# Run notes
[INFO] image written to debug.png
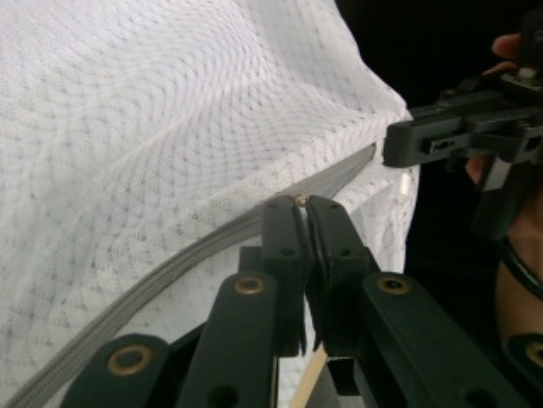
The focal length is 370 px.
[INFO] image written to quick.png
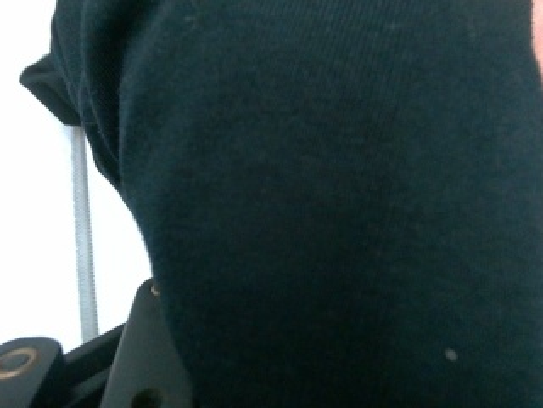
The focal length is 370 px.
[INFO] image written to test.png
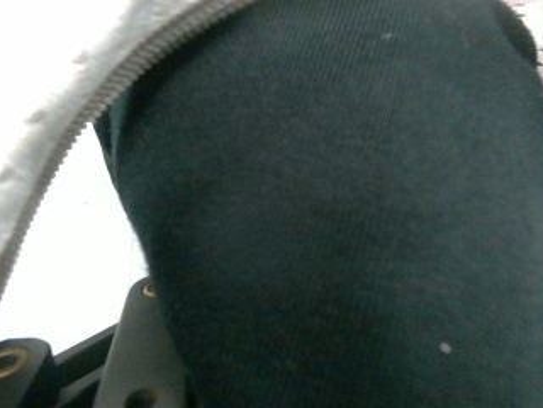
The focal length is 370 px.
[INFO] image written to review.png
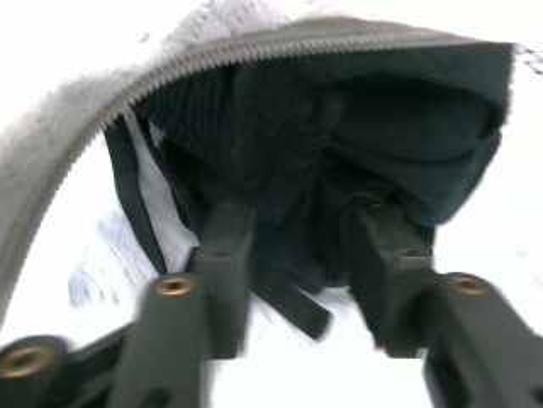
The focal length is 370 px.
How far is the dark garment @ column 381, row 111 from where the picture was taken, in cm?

~8.5 cm.

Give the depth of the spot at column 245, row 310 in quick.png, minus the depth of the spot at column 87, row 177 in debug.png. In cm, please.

-5.1 cm.

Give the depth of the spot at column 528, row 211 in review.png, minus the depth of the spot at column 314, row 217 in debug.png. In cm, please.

13.0 cm.

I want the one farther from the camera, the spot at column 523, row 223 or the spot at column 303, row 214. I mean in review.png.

The spot at column 523, row 223.

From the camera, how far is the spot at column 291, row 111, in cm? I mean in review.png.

~8.7 cm.

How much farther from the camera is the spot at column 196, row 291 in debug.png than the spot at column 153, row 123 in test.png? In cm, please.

5.0 cm.

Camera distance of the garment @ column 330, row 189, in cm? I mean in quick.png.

~5.8 cm.

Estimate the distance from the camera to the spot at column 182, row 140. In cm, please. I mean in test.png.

~6.6 cm.

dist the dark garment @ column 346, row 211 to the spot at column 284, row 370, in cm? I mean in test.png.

~2.7 cm.

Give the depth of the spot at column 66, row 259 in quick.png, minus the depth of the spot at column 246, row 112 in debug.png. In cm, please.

5.7 cm.

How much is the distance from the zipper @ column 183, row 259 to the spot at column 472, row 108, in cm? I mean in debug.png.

~15.1 cm.

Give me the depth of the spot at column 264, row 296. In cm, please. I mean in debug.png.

~6.7 cm.

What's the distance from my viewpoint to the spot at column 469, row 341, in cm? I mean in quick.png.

~5.5 cm.

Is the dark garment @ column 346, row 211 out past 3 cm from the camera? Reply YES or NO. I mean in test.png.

YES.

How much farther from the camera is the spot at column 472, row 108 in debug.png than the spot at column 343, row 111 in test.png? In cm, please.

11.5 cm.

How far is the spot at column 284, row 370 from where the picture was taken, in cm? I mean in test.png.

~5.8 cm.

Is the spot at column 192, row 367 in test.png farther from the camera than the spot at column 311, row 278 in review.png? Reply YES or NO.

NO.

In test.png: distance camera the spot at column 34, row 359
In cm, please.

~6.4 cm.

